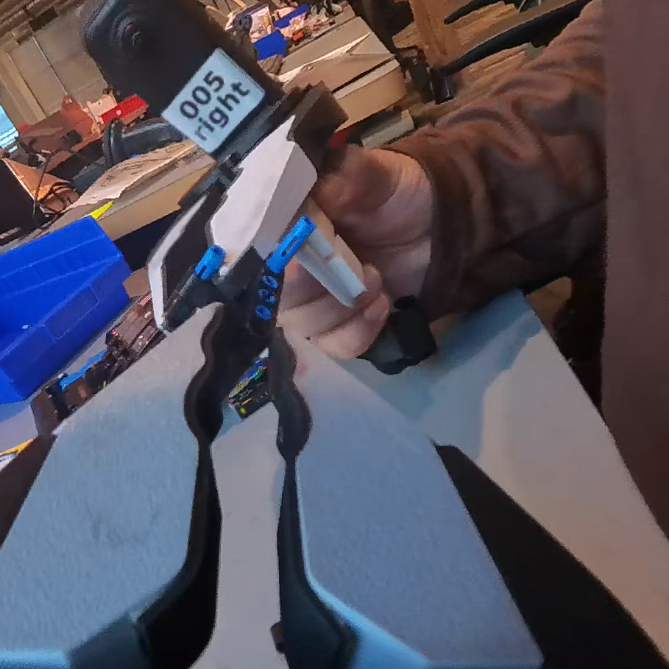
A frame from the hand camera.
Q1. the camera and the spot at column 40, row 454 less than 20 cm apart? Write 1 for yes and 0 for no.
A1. 1

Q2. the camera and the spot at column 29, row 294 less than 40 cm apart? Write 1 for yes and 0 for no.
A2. 0

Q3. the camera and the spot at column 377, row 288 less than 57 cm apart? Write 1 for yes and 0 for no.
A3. 1

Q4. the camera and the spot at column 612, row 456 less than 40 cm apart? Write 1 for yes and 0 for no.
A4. 1

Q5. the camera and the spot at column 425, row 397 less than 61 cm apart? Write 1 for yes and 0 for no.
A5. 1

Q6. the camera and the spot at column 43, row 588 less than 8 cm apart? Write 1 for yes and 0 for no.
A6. 1

